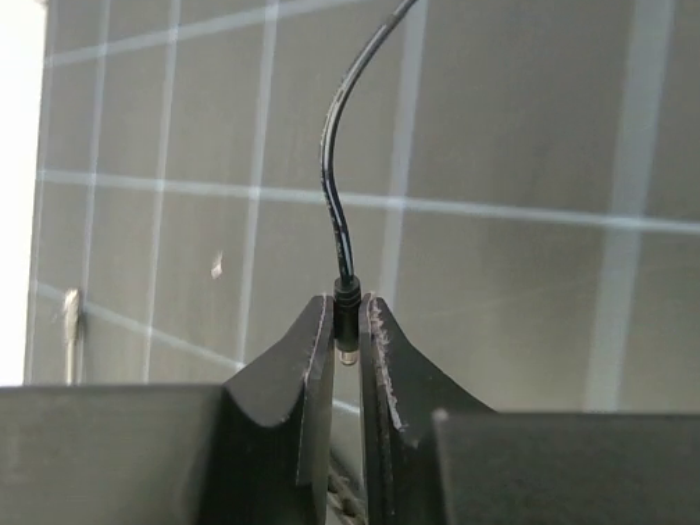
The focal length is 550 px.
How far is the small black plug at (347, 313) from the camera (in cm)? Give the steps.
Real size ≈ 1.8 cm
Edges: (347, 282), (347, 352)
Apparent size = 352 − 282 = 70 px
Depth = focal length × real size ÷ apparent size = 550 × 1.8 ÷ 70 = 14.1 cm
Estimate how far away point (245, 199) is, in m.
0.34
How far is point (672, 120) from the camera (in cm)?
19.4
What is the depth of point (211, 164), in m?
0.36
